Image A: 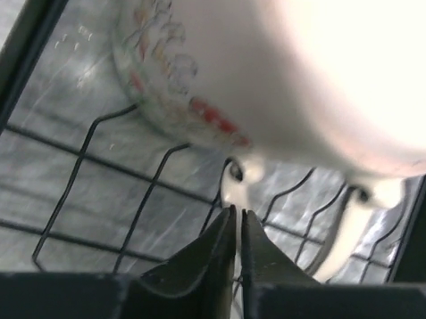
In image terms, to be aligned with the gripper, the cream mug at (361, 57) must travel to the left.
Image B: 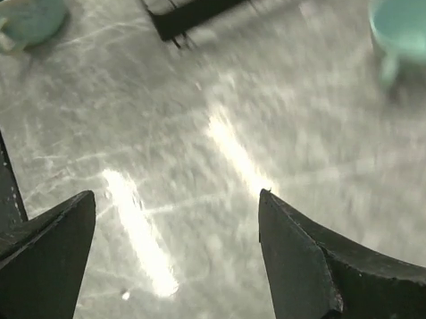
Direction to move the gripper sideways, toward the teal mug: right.
